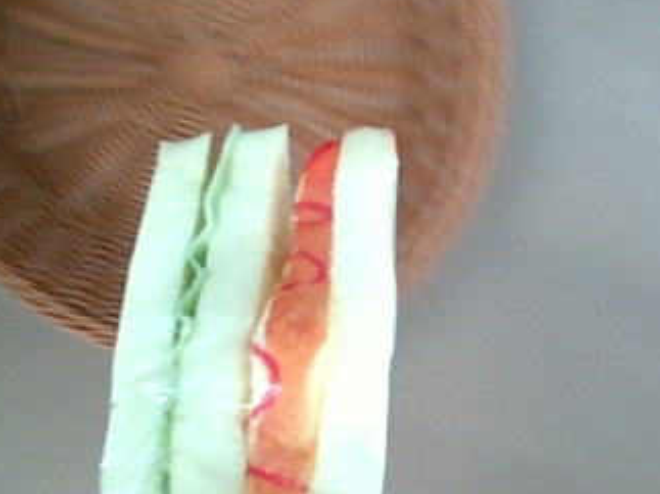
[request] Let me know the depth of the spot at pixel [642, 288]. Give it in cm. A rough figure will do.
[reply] Maybe 44 cm.
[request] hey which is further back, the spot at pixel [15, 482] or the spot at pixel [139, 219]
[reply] The spot at pixel [15, 482] is further.
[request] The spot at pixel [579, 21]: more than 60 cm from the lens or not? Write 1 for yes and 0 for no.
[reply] 0
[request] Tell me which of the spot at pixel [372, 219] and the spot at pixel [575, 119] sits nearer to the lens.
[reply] That would be the spot at pixel [372, 219].
